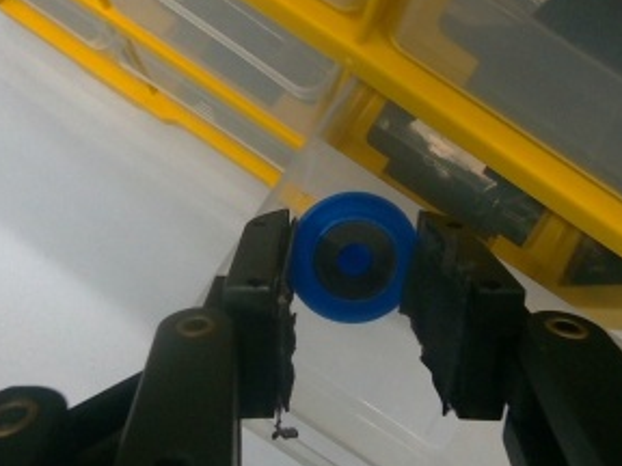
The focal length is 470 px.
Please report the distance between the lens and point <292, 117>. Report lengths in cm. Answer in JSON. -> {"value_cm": 20}
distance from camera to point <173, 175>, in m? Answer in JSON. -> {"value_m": 0.33}
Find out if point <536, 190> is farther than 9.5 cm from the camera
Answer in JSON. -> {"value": true}
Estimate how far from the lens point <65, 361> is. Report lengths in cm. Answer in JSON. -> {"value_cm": 31}
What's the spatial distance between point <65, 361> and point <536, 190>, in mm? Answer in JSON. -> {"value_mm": 302}
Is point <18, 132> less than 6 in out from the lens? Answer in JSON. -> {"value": false}
